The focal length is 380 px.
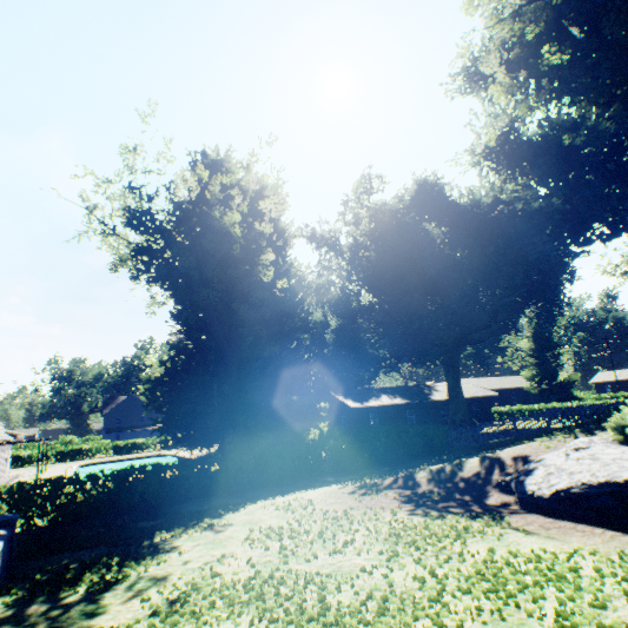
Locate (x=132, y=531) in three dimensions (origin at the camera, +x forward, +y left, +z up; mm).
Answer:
(10405, 5132, -6172)

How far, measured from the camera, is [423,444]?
2450 cm

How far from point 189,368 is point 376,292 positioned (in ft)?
76.9

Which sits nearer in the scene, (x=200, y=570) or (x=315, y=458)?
(x=200, y=570)

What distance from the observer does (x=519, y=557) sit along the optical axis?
5891 millimetres

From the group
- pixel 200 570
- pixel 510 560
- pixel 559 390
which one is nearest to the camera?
pixel 510 560

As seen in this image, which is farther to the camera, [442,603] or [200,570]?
[200,570]

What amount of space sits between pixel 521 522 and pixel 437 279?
3175 cm

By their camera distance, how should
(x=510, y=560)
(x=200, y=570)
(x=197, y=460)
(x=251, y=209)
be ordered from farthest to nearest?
(x=251, y=209) > (x=197, y=460) > (x=200, y=570) > (x=510, y=560)

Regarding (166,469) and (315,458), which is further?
(315,458)

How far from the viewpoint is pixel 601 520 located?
7.13m

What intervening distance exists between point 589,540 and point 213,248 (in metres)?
19.0

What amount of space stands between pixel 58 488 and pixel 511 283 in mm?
42291

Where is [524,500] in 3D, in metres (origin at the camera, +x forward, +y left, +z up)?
(8.41, -4.79, -4.24)

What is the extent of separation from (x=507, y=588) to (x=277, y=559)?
12.6 ft

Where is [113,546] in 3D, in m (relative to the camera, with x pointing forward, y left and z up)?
(8.04, 4.39, -5.09)

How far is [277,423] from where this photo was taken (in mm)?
24998

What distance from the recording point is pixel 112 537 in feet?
34.5

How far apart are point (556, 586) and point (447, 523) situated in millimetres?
3001

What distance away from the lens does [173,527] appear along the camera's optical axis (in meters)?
9.55

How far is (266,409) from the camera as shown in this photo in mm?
25252

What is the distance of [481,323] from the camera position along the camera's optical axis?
38804 mm

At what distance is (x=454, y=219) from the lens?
3360 cm
